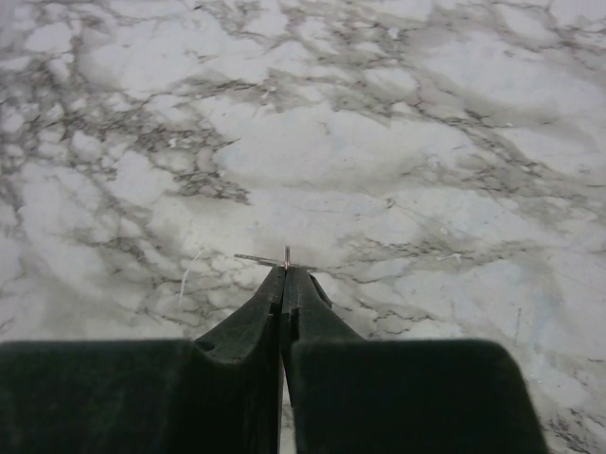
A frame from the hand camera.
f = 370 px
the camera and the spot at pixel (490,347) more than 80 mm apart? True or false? false
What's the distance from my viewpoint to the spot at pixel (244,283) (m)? It's roughly 0.264 m from the lens.
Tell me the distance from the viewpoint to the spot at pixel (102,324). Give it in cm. Roughly 27.2 cm from the viewpoint.
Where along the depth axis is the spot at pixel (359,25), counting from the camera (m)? Somewhere near 0.315 m.
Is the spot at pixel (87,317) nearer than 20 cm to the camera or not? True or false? false
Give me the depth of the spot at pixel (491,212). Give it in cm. Estimated at 25.0 cm.
